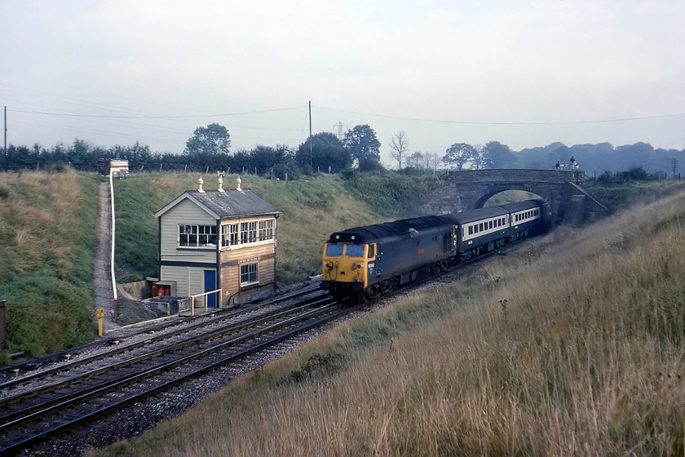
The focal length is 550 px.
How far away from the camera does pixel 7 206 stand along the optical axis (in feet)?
86.4

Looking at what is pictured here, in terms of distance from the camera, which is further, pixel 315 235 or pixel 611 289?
pixel 315 235

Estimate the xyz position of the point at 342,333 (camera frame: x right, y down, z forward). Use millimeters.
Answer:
(-13, 3215, 16781)

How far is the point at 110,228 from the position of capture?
29844 mm

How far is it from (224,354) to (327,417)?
1057cm

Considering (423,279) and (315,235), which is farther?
(315,235)

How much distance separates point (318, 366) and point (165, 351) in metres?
5.75

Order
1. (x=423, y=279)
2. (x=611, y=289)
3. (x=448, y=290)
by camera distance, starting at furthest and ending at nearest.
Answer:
(x=423, y=279), (x=448, y=290), (x=611, y=289)

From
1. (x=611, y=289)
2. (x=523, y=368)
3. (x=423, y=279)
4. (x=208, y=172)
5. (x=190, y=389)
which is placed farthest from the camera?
(x=208, y=172)

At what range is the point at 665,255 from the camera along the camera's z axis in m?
9.73

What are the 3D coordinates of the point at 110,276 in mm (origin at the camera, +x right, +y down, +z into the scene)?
(-10584, 2176, 24953)

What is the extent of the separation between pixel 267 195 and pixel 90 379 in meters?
32.7

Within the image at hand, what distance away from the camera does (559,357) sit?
20.0ft

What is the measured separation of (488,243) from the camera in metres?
36.7

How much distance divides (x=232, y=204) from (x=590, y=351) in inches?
794

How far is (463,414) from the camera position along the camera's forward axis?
5.07m

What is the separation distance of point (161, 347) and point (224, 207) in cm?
837

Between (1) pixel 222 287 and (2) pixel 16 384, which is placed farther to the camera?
(1) pixel 222 287

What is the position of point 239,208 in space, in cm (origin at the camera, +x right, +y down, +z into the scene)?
(-466, -90, 2472)

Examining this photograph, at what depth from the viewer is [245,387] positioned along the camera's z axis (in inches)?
493

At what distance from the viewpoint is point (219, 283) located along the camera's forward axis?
2311cm

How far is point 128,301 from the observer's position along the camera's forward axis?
22531 mm

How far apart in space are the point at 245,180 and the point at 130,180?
12.1 meters
